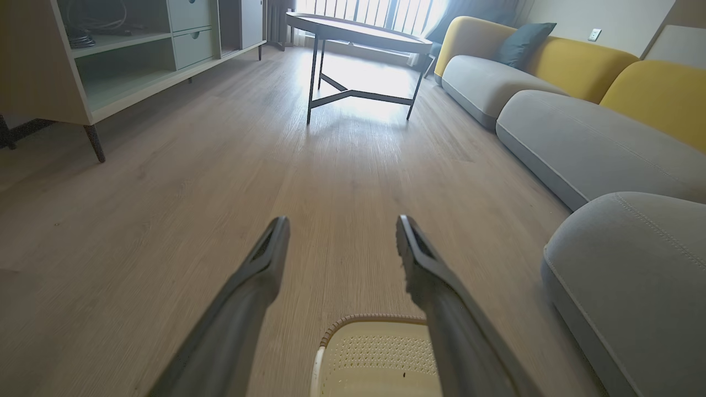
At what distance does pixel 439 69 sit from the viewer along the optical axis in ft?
8.76

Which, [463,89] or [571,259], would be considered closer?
[571,259]

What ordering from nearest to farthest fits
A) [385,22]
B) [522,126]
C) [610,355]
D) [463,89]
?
[610,355], [522,126], [463,89], [385,22]

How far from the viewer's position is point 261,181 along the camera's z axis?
955 millimetres

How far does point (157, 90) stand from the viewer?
106.3 centimetres

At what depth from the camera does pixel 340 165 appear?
3.677 ft

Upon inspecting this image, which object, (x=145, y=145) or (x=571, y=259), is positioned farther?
(x=145, y=145)

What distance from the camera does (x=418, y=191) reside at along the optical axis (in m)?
1.06

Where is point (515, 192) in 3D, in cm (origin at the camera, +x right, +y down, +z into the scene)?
(72.9, 1.1, 117.7)

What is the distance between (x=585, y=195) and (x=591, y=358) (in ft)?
2.31

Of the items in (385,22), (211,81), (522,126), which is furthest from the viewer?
(385,22)

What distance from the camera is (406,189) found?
1.05m

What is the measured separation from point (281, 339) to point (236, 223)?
0.37 meters

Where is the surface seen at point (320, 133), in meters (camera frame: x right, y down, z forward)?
(-0.152, -0.284, 1.350)

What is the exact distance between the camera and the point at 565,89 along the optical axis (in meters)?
1.75

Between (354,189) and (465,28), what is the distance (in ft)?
7.36

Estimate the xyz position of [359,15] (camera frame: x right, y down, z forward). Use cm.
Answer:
(11.3, -207.5, 317.5)

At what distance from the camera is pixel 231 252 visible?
27.26 inches

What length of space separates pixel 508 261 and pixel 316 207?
625 millimetres

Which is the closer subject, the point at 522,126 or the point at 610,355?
the point at 610,355

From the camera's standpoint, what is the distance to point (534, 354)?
0.58 meters

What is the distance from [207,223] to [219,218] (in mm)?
36

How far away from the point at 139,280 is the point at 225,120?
0.90 m
